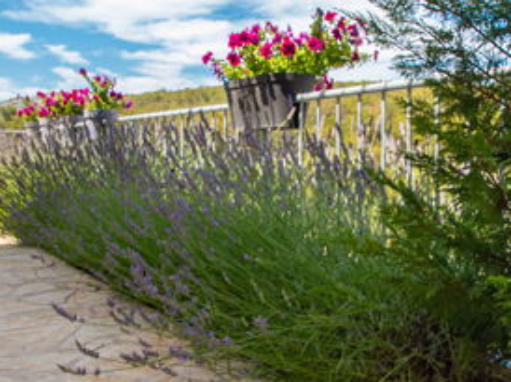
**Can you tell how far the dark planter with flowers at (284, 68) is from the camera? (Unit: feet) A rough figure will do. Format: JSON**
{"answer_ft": 9}

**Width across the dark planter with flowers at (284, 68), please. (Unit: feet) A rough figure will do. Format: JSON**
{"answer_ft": 2}

